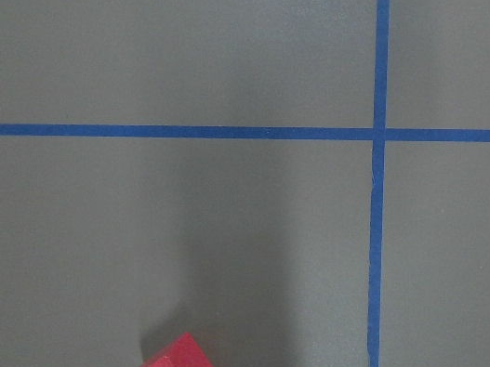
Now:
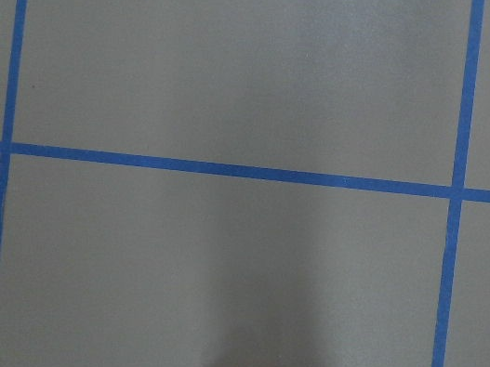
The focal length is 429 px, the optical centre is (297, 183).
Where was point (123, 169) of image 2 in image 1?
[44, 139]
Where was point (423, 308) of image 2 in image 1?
[355, 251]
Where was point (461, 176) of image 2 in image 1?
[382, 116]
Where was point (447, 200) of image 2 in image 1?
[370, 142]
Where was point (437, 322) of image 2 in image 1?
[370, 265]
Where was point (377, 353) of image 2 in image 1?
[313, 301]
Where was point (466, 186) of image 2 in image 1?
[387, 126]
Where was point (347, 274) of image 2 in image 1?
[278, 225]
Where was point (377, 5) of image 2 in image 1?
out of view
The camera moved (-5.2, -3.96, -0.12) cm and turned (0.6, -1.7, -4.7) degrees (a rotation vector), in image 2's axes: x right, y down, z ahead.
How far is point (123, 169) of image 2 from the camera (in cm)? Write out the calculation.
In image 1: (44, 139)
Lens distortion: small
Corrected for the turn = (44, 139) rotated by (-0.6, 1.7, 4.7) degrees = (65, 125)
Parallax in x = 65 - 123 = -58 px
Pixels from centre = 65 - 297 = -232 px
Depth = (focal length × move right - pixels from centre × move ahead) / parallax = (429 × (-5.2) - (-232) × (-0.12)) / (-58) = (-2230.8 - 27.84) / (-58) = -2258.64 / (-58) = 38.9 cm
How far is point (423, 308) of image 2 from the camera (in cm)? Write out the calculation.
In image 1: (355, 251)
Lens distortion: small
Corrected for the turn = (355, 251) rotated by (-0.6, 1.7, 4.7) degrees = (362, 261)
Parallax in x = 362 - 423 = -61 px
Pixels from centre = 362 - 297 = 65 px
Depth = (focal length × move right - pixels from centre × move ahead) / parallax = (429 × (-5.2) - 65 × (-0.12)) / (-61) = (-2230.8 - (-7.8)) / (-61) = -2223 / (-61) = 36.4 cm
